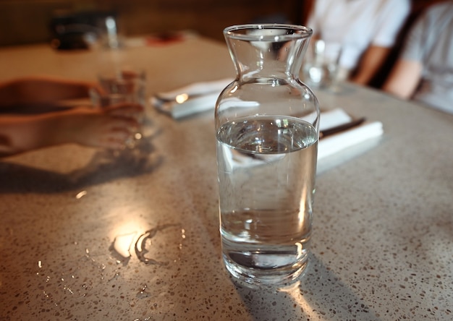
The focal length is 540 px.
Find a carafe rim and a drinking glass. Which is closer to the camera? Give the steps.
Carafe rim: at (268, 37), depth ~ 43.5 cm
Drinking glass: at (121, 92), depth ~ 74.5 cm
Depths: 43.5 < 74.5
Closer: carafe rim
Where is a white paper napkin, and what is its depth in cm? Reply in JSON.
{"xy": [190, 98], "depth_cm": 76.4}
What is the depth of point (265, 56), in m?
0.461
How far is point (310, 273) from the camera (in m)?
0.483
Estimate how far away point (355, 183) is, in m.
0.589
